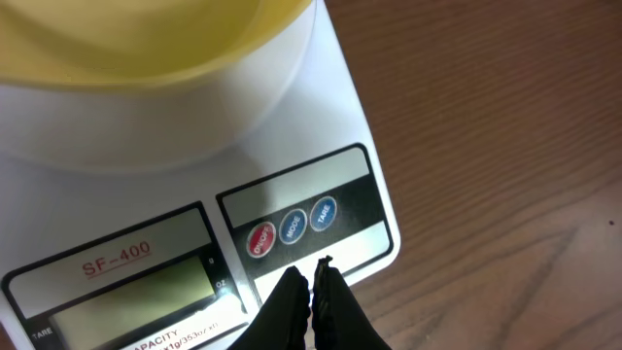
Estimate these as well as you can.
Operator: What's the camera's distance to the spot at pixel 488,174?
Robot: 18.9 centimeters
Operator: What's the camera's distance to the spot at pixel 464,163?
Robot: 18.4 centimeters
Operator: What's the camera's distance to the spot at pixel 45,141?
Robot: 9.9 centimeters
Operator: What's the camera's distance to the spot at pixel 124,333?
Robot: 11.5 centimeters
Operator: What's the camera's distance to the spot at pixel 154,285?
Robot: 11.8 centimeters
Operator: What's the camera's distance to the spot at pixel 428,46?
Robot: 18.0 centimeters
